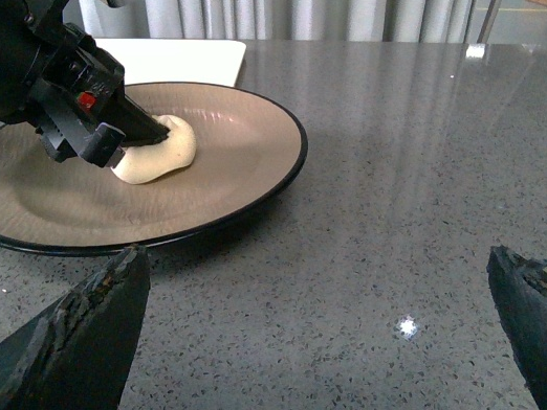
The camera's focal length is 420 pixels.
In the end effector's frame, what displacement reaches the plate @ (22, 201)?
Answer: 6.1 inches left, 2.7 inches down, 4.7 inches forward
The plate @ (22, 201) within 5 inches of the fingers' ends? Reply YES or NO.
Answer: NO
